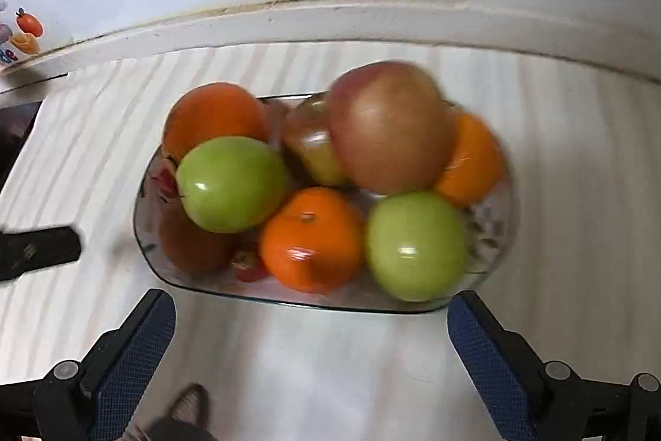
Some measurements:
How wide does the green apple @ x=231, y=179 measure? Answer: 5.4 cm or so.
What distance is the plate from the camera at? Answer: Approximately 19.4 cm.
If you stretched a string from the green apple @ x=231, y=179 straight to the plate @ x=491, y=219, how long would it be? Answer: My estimate is 14.6 cm.
What distance is the green apple @ x=231, y=179 from the camera at? Answer: Roughly 16.7 cm from the viewpoint.
